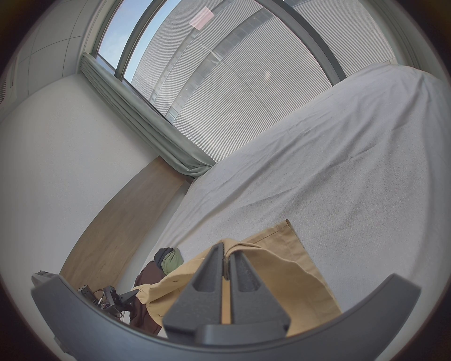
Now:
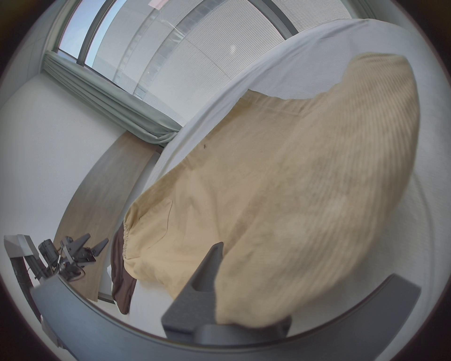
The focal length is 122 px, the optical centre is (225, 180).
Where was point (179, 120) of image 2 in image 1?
[212, 154]
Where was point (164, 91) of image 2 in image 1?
[201, 124]
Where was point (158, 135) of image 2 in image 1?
[189, 167]
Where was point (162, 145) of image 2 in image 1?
[192, 176]
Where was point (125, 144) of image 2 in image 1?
[156, 170]
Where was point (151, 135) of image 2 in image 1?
[182, 166]
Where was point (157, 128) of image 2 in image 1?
[189, 160]
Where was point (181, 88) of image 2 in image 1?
[219, 124]
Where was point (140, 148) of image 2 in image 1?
[170, 177]
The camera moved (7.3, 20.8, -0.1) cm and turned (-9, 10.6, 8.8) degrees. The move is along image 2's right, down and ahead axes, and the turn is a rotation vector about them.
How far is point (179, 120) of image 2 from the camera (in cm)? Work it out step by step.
Match in image 1: (212, 154)
Lens distortion: too large to triangulate
Depth ≈ 117.1 cm
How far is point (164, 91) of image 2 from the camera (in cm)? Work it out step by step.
Match in image 1: (201, 124)
Lens distortion: too large to triangulate
Depth ≈ 93.3 cm
